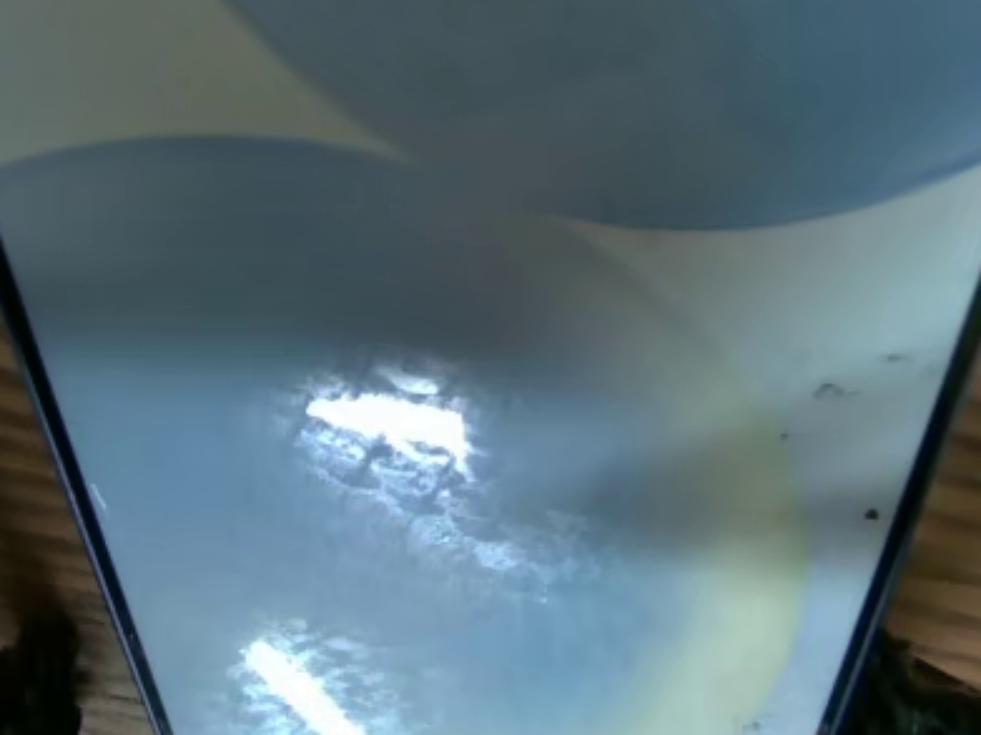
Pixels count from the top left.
Prompt: How do I reposition the tool tip sideways and up or down so it's aimed at the phone at (498, 234)? (in centimetres) Reply in plain English.
Response: Correction is 0.3 cm to the right and 5.6 cm up.

